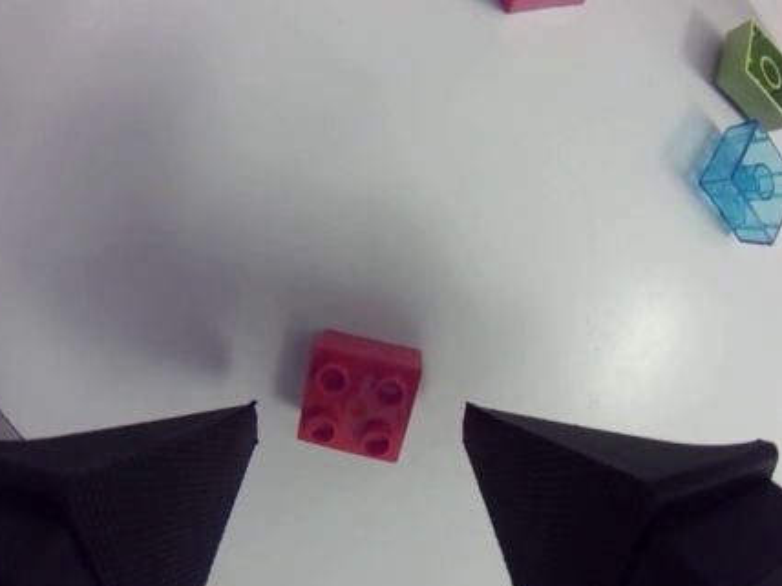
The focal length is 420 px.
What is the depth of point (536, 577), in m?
0.068
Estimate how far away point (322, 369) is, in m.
0.113
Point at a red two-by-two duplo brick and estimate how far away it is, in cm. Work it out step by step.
Location: (364, 375)
Edge pixels: (305, 383), (412, 408)
Span in pixels = √((412 − 305)² + (408 − 383)²) = 110 px
Physical span ≈ 3.1 cm
Depth = focal length × physical span / span in pixels = 420 × 3.1 / 110 = 11.8 cm
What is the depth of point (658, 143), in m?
0.110
